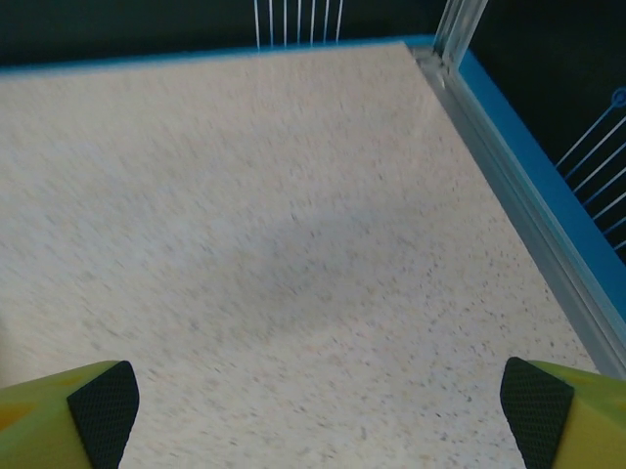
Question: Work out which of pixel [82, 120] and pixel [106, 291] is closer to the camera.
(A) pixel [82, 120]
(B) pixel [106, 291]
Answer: (B) pixel [106, 291]

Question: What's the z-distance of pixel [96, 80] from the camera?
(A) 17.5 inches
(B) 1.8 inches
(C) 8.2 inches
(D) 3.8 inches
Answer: (A) 17.5 inches

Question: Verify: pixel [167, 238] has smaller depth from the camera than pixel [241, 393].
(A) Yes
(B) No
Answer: (B) No

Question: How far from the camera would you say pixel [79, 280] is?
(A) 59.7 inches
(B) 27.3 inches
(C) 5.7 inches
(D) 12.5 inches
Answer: (D) 12.5 inches

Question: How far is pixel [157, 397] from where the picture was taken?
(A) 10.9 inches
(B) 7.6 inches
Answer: (A) 10.9 inches

